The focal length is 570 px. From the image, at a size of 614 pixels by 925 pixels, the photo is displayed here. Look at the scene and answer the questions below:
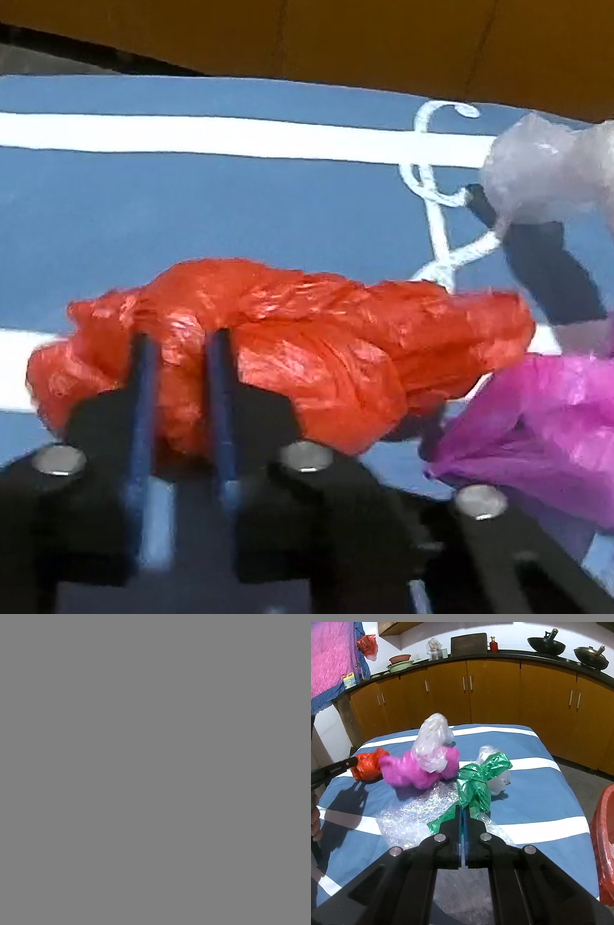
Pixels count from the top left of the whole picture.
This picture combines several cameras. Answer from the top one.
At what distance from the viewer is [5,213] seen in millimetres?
201

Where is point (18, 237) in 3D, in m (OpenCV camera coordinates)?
(-0.109, -0.024, 0.195)

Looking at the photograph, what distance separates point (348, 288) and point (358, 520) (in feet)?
0.260

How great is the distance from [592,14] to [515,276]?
0.867m

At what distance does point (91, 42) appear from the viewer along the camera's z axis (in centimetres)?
115.0

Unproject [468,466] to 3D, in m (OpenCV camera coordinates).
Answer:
(0.051, 0.049, 0.165)

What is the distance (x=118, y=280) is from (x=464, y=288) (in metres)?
0.139

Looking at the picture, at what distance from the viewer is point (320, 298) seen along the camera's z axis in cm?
14.0

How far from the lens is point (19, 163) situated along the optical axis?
0.722ft

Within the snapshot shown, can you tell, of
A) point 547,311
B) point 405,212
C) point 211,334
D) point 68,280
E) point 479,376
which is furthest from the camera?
point 405,212

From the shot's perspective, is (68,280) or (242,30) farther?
(242,30)

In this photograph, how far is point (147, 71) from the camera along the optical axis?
116.1cm

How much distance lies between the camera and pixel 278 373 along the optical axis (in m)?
0.121

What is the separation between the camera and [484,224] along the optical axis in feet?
0.865

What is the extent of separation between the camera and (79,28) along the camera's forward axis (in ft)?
3.553

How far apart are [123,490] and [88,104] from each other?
0.239 metres

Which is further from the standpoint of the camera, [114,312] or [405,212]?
[405,212]
